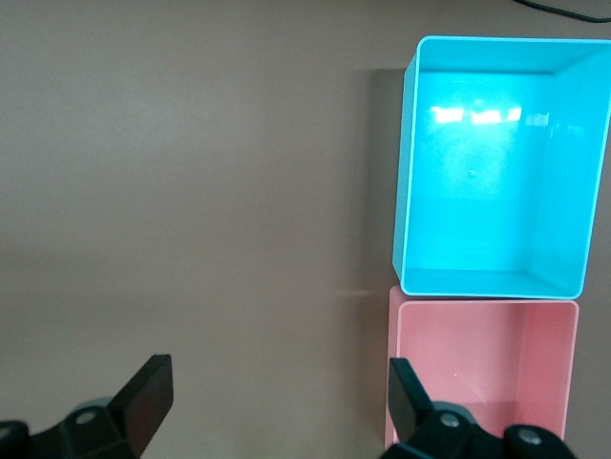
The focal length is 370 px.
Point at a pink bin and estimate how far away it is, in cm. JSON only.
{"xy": [495, 358], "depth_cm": 60.2}
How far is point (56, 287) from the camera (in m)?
0.591
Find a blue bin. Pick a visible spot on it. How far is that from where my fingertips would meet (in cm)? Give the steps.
Where the fingertips would meet: pixel (283, 365), depth ~ 16.4 cm
Blue bin: pixel (506, 120), depth ~ 54.5 cm
Ahead = object depth - fingertip depth = 54.5 - 16.4 = 38.1 cm
Right of the fingertips ~ 30.6 cm
Down from the fingertips ~ -22.5 cm
Straight-line distance = sqrt(ahead**2 + right**2 + down**2) = sqrt(38.1**2 + 30.6**2 + (-22.5)**2) = 53.8 cm
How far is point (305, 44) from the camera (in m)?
0.531
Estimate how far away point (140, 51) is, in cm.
53.5
